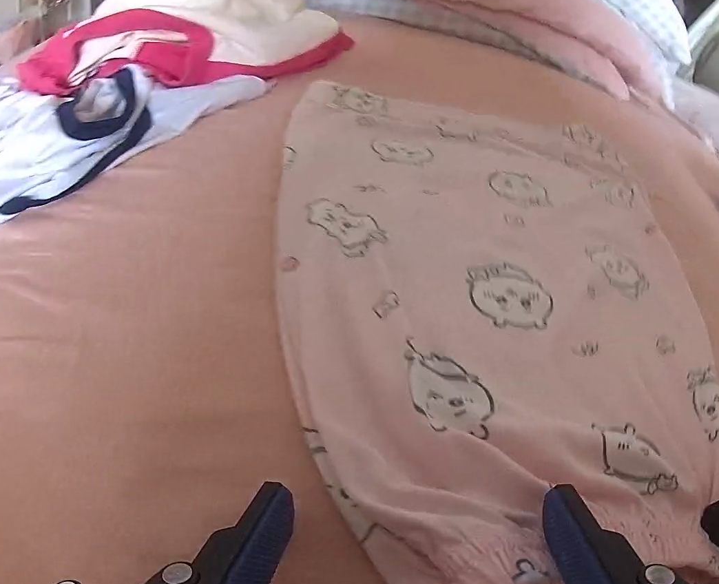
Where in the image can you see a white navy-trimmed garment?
(9, 173)

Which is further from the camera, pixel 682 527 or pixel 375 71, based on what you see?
pixel 375 71

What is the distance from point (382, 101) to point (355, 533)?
12.48 inches

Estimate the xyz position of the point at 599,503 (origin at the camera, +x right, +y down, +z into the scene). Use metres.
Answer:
(0.080, 0.069, 0.113)

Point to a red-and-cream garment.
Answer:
[195,36]

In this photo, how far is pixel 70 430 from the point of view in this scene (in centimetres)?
12.6

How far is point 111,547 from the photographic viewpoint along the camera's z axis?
101 mm

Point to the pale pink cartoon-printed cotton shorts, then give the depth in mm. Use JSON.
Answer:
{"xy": [492, 346], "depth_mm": 167}

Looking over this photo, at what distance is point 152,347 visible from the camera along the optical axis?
0.155m

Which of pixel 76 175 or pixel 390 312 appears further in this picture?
pixel 76 175

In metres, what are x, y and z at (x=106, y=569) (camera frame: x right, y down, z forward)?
(-0.085, 0.080, 0.095)

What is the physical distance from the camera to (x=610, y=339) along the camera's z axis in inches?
7.05

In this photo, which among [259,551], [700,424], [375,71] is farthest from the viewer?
[375,71]

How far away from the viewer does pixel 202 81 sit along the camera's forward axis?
338 millimetres

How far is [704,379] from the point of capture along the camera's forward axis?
0.166 m

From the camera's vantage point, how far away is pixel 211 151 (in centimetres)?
26.7

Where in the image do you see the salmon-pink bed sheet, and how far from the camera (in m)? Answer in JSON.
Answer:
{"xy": [99, 346], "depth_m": 0.153}

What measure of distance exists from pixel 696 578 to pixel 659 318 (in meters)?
0.147

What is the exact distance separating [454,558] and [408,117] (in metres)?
0.308

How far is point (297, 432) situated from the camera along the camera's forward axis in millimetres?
137

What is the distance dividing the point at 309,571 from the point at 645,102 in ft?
3.050
